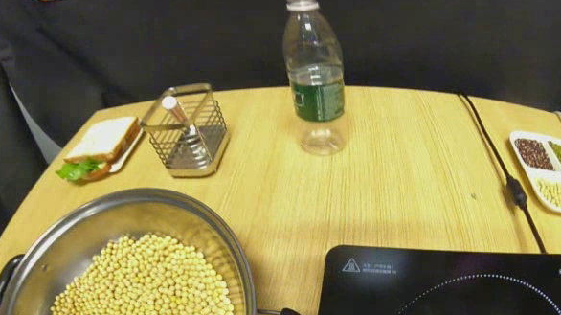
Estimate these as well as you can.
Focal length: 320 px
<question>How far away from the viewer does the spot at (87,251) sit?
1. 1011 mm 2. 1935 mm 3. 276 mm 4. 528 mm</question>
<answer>3</answer>
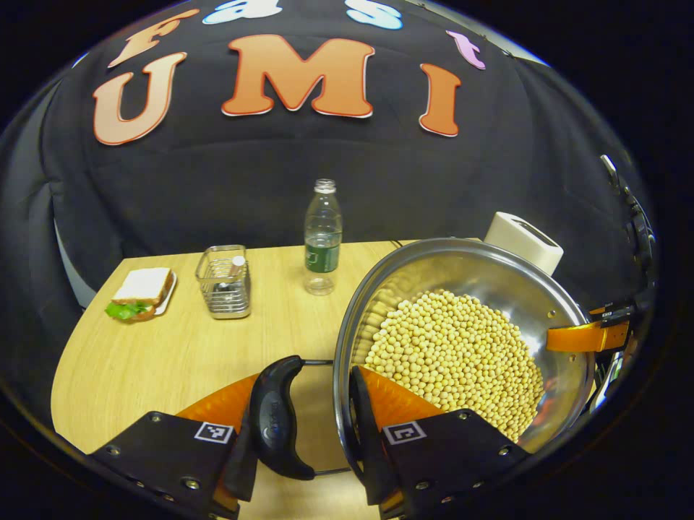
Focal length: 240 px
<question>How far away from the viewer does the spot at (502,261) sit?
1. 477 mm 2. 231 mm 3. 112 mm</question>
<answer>2</answer>
